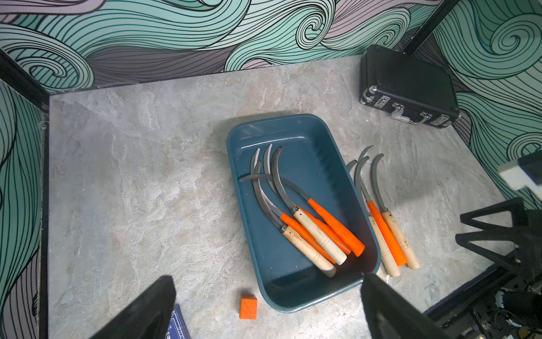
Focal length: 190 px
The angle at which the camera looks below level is 65 deg.
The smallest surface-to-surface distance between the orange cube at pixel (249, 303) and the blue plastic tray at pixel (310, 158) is 12mm.
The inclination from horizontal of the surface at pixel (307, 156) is 3 deg.
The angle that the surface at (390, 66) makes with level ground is 0 deg.
